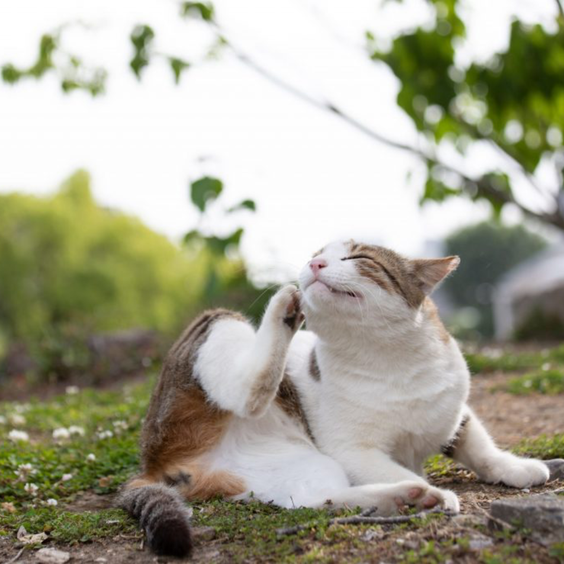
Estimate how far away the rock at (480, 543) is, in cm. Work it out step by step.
Edge pixels: (468, 544), (492, 541)
True size: about 8.0 cm
Size in the image = sqrt((492 - 468)^2 + (544 - 541)^2) = 24 px
Focal length: about 750 px
Distance from the camera = focal length * true size / size in the image = 750 * 8.0 / 24 = 250.0 cm
